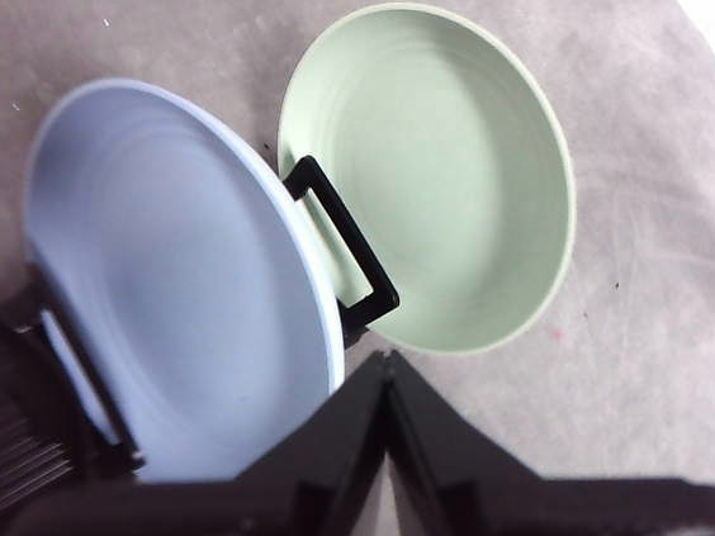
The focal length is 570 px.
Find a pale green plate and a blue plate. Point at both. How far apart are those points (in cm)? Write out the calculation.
Pale green plate: at (432, 176), depth ≈ 33.3 cm
Blue plate: at (174, 289), depth ≈ 27.8 cm
Offset across the image ≈ 14.3 cm
Depth offset = 33.3 - 27.8 = 5.5 cm
Straight-line distance = sqrt(offset across the image^2 + depth offset^2) = sqrt(14.3^2 + 5.5^2) = 15.3 cm
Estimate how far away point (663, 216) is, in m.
0.579
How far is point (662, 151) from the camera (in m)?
0.612
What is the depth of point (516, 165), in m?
0.290
